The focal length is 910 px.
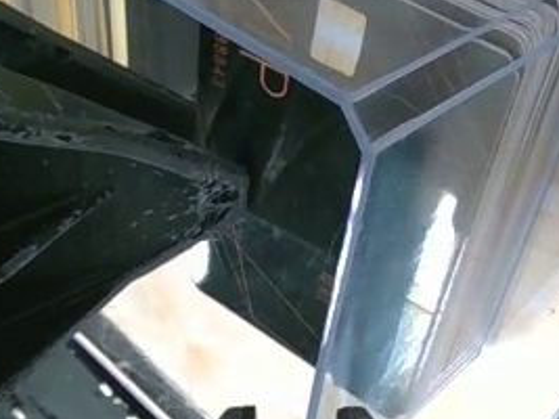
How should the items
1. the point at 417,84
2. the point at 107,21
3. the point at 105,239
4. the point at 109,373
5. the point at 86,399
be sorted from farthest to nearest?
the point at 86,399
the point at 109,373
the point at 107,21
the point at 105,239
the point at 417,84

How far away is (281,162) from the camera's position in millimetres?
162

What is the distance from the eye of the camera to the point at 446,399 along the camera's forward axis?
212 mm

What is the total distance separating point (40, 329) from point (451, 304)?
7.2 centimetres

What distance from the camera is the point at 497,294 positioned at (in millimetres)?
181

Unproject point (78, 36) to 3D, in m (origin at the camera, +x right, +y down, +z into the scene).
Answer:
(-0.049, -0.042, 0.229)

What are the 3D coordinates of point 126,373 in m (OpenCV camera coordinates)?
(-0.058, 0.062, 0.341)

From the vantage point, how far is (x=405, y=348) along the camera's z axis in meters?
0.16

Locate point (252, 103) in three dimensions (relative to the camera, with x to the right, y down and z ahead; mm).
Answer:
(-5, -18, 159)

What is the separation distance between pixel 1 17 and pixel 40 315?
0.152ft

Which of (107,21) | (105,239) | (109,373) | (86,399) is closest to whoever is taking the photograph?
(105,239)

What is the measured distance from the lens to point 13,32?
0.14 meters

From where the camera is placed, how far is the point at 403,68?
11.1 cm

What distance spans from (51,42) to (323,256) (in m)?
0.06

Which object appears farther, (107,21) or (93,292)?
(107,21)

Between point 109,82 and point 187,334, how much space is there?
0.15 metres

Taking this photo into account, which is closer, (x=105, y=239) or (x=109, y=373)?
(x=105, y=239)

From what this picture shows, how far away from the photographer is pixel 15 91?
11.8 centimetres

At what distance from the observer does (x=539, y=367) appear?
0.610 feet

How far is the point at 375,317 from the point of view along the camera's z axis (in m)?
0.14

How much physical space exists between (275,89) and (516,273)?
64mm
